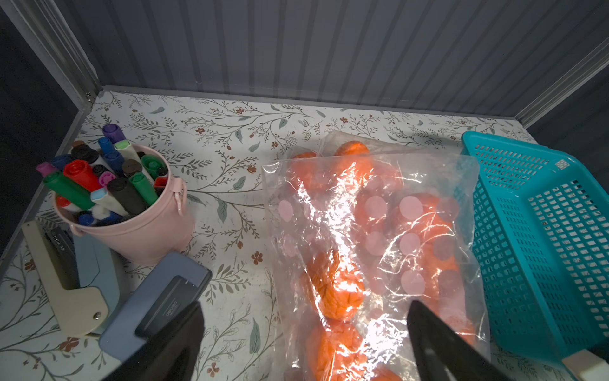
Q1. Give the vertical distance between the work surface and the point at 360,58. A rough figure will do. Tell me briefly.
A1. It's 9 cm up.

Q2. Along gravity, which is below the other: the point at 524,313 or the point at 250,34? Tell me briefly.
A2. It's the point at 524,313.

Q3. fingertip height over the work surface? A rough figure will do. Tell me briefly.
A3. The drop is 21 cm.

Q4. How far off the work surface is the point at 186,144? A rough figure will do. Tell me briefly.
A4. It's 0 cm up.

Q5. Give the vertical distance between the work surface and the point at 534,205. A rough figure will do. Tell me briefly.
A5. Its height is 2 cm.

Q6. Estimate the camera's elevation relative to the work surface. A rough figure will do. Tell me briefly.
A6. The camera is at 32 cm.

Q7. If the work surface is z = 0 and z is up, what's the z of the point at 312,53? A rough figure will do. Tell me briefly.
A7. Its height is 9 cm.

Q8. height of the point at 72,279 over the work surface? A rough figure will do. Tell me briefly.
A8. Its height is 3 cm.

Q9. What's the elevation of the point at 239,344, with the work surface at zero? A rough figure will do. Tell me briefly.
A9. It's 0 cm up.

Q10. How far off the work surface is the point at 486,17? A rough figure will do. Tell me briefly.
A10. Its height is 20 cm.

